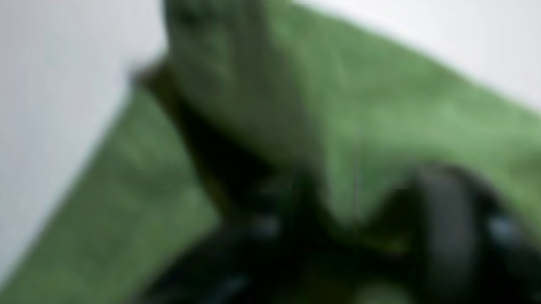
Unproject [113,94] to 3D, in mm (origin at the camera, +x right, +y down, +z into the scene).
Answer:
(-45, -16, 171)

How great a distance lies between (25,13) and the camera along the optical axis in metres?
0.176

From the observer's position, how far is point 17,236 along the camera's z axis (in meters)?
0.160

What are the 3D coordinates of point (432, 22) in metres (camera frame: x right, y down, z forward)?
(0.057, -0.045, 0.185)

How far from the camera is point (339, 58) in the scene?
167mm

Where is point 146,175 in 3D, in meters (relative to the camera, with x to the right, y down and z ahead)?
(-0.034, 0.007, 0.157)

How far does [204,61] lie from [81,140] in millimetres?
43

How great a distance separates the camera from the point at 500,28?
0.186 metres

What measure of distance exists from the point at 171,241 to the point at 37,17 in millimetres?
79

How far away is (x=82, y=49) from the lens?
17.5 centimetres

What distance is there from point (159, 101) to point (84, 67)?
0.026 metres

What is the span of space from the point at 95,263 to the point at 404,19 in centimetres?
12.6

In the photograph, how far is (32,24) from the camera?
0.176m

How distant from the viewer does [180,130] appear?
161 millimetres

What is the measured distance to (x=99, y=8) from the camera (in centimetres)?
17.8

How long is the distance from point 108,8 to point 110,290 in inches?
3.40

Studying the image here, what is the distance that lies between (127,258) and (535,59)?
6.02 inches

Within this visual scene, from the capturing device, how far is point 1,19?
175mm
